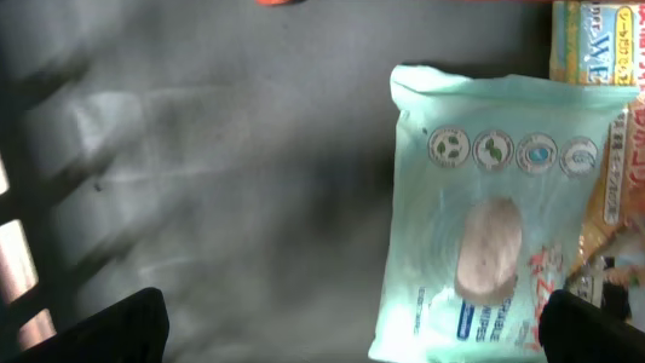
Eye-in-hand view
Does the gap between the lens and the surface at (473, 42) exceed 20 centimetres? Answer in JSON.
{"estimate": false}
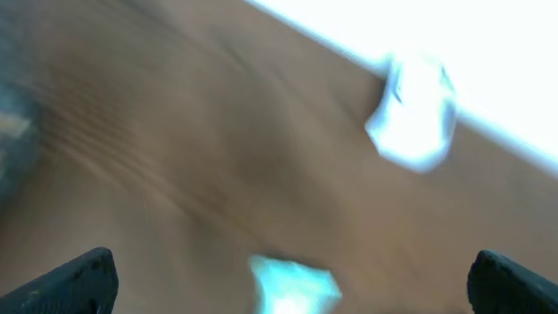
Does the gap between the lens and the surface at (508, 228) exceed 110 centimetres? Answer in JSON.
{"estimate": false}
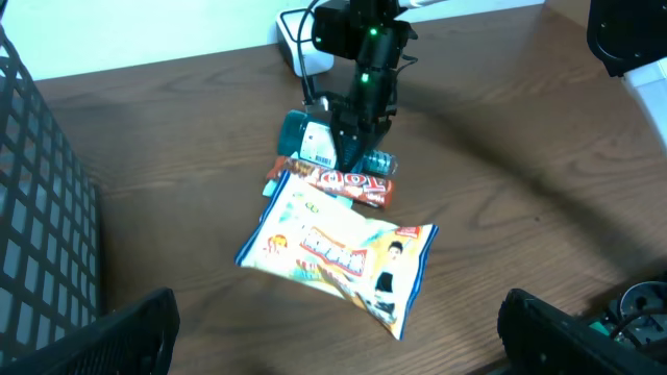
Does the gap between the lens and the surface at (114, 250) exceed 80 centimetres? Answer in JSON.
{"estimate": false}
